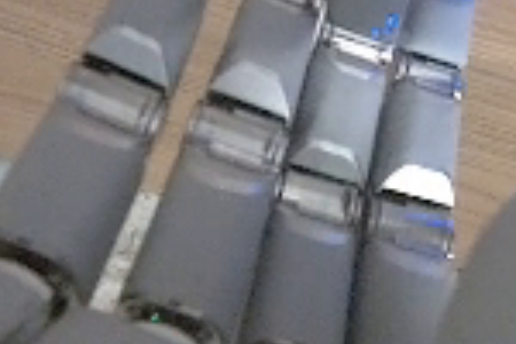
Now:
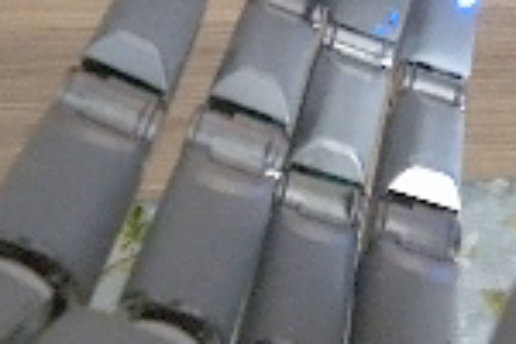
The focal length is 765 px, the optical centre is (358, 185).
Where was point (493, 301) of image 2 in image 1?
hidden
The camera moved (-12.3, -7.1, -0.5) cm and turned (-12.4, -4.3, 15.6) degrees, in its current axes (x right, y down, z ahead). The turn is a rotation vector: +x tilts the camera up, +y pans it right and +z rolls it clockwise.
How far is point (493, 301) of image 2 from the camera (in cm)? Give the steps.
In image 1: hidden, so can't triangulate
Depth by eye ≈ 46.5 cm
